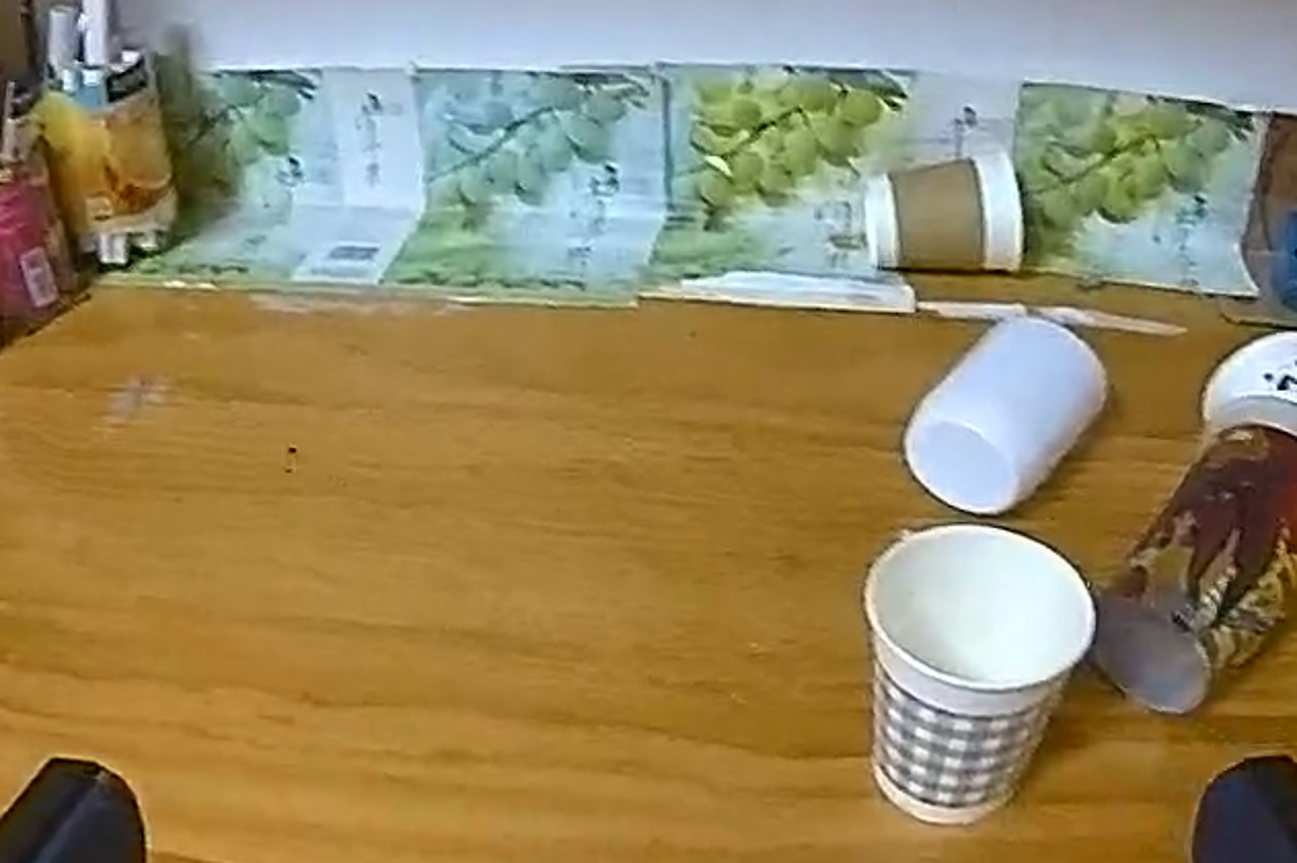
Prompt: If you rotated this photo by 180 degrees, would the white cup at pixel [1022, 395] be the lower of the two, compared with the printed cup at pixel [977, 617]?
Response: yes

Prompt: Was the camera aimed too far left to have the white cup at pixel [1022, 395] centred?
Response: yes

